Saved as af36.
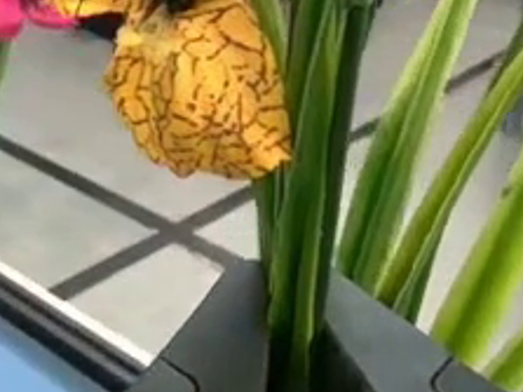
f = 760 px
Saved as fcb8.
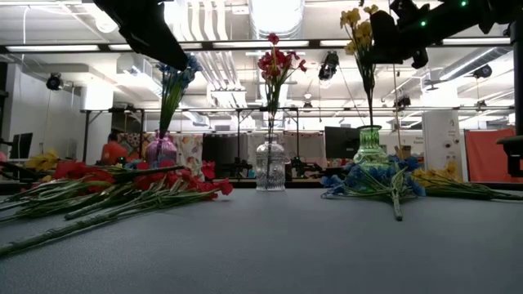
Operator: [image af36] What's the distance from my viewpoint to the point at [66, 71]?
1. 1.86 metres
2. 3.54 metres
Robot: 2
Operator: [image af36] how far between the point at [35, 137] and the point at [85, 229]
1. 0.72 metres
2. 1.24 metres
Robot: 1
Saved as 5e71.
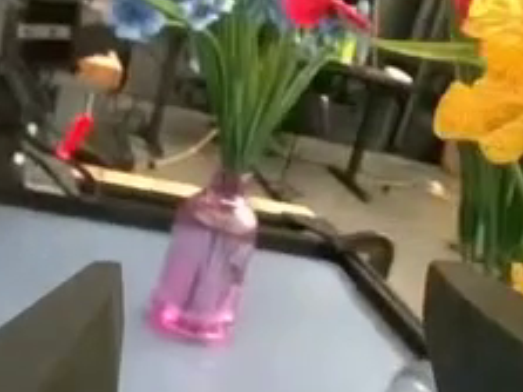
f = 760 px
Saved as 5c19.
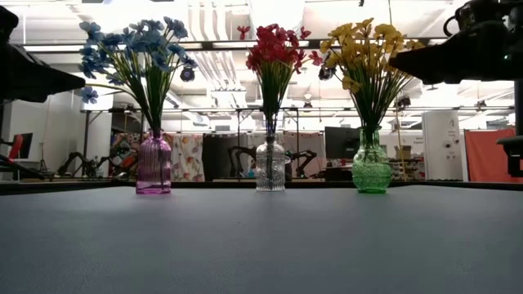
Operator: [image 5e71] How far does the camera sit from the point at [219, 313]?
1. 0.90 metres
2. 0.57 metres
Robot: 2
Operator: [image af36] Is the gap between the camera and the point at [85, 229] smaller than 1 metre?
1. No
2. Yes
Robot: 1
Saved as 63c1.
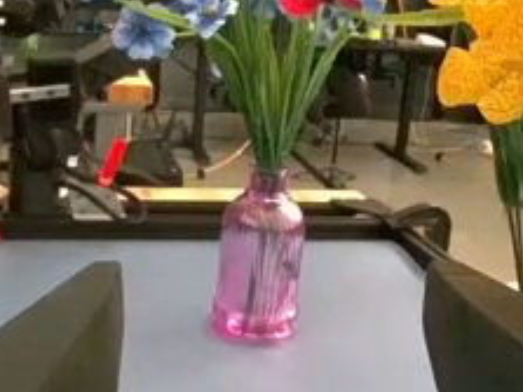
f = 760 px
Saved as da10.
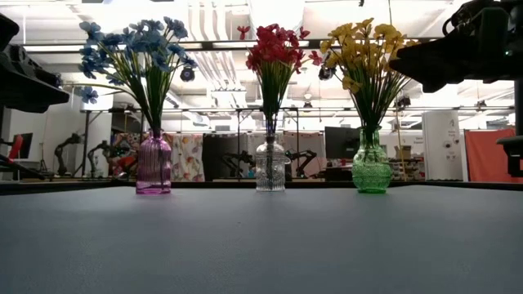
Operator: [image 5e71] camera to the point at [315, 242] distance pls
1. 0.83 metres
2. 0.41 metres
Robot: 1
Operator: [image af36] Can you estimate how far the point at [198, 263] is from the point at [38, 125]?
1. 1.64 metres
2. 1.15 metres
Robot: 2
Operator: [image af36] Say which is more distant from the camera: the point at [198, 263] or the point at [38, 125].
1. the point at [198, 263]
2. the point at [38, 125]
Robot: 2
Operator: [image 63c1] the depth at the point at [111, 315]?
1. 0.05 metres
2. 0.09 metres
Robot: 2
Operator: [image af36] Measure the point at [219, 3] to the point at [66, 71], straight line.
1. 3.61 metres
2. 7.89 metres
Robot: 1
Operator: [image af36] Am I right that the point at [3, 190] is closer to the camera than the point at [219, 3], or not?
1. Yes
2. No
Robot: 2
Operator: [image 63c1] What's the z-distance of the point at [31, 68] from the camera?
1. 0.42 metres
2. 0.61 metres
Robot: 2
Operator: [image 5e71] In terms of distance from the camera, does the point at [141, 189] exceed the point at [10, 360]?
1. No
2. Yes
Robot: 2
